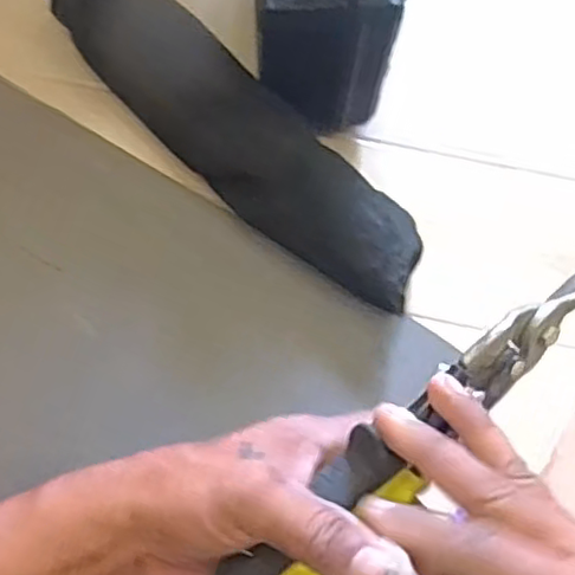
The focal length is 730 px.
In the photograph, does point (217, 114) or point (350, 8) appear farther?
point (217, 114)

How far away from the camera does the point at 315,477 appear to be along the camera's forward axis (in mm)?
317

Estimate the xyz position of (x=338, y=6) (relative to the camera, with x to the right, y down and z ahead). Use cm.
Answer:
(4.4, -24.7, 67.3)

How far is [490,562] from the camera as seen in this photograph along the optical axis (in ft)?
0.866

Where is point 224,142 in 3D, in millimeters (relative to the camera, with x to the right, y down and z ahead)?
(-67, -151, 777)

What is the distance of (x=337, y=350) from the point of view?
2.661 ft

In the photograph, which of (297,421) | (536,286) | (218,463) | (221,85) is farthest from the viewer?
(536,286)

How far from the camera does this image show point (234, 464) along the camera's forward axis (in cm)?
29.6

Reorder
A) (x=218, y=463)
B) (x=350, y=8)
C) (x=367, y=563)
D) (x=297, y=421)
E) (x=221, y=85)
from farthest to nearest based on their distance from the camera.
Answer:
(x=221, y=85) > (x=350, y=8) > (x=297, y=421) > (x=218, y=463) > (x=367, y=563)

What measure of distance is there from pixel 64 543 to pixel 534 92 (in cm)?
88.8

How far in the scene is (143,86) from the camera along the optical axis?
2.635 ft

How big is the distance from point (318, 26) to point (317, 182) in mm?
141

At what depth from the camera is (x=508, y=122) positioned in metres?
0.975

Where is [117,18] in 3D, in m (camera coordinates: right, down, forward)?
(-0.185, -0.290, 0.804)

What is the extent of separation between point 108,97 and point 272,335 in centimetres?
33.5

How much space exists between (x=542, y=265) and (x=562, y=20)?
1.266 feet

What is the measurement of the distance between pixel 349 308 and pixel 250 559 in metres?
0.534

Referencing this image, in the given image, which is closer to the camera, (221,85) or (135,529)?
(135,529)

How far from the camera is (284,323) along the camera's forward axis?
82.7 centimetres

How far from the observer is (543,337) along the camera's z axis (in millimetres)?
353

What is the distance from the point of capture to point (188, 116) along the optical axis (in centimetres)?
78.7

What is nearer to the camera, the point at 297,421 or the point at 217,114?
the point at 297,421

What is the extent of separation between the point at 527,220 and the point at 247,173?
0.339 metres
